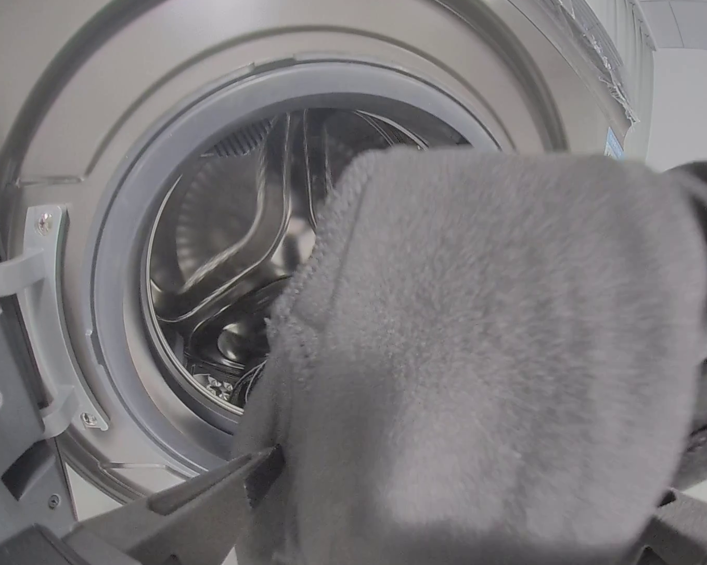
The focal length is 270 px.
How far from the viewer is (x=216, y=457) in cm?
16.5

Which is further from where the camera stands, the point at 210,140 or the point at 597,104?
the point at 597,104

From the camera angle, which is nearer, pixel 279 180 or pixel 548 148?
pixel 548 148

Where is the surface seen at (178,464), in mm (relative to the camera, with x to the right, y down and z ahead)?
(-126, 118, 146)

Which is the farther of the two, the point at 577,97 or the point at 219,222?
the point at 219,222

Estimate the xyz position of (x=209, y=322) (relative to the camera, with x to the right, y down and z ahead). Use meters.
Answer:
(-0.237, 0.059, 0.420)

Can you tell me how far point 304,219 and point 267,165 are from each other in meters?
0.097

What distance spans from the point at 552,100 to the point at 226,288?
0.457 m

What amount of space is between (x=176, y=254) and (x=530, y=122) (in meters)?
0.452

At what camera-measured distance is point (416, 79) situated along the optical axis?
130mm

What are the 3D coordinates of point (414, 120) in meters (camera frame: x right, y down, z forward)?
(0.034, -0.100, 0.149)

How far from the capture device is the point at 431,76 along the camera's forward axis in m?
0.134

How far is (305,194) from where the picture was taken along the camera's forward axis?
15.79 inches

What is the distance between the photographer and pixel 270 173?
15.16 inches

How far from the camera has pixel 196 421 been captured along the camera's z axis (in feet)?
0.595

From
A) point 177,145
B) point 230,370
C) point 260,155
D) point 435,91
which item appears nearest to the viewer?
point 177,145

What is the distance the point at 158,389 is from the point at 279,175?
322 millimetres

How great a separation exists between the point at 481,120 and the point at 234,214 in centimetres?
34.7

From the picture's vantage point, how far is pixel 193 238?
1.232 feet

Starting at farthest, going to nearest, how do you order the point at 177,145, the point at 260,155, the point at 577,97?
the point at 260,155 > the point at 577,97 > the point at 177,145

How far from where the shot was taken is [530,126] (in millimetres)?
167

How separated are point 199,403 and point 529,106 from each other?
35.7 centimetres

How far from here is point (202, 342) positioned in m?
0.427
